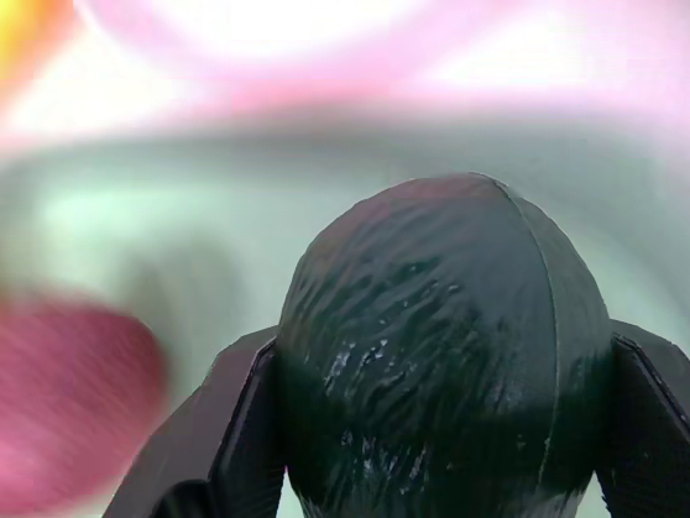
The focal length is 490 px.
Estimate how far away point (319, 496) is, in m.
0.073
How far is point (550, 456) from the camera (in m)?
0.066
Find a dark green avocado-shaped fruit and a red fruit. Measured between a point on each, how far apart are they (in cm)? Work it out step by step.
Dark green avocado-shaped fruit: pixel (443, 359), depth ≈ 6.3 cm
Red fruit: pixel (80, 377), depth ≈ 11.7 cm
Offset in the image plane ≈ 8.2 cm
Depth offset = 11.7 − 6.3 = 5.4 cm
Distance = √(offset in the image plane² + depth offset²) = √(8.2² + 5.4²) = 9.8 cm
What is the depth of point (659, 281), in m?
0.113
